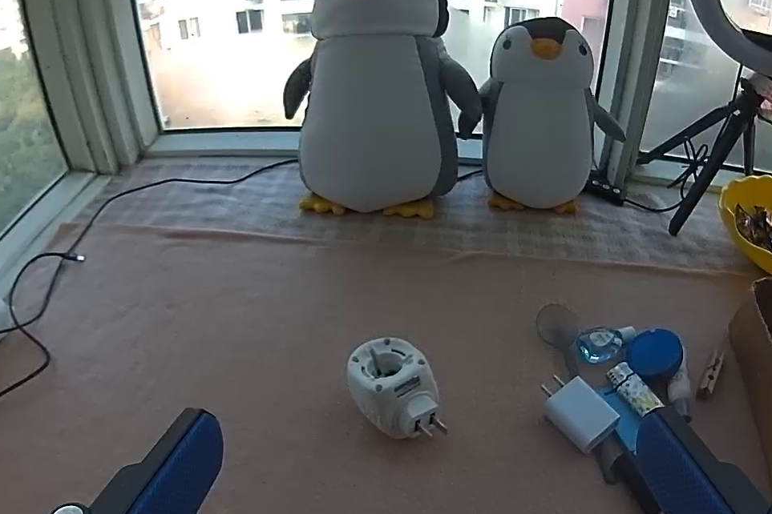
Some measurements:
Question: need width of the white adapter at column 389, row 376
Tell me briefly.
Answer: Width-wise, the white adapter at column 389, row 376 comes in at 5.5 cm.

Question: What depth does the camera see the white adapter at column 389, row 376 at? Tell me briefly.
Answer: In camera coordinates, the white adapter at column 389, row 376 has a depth of 31.9 cm.

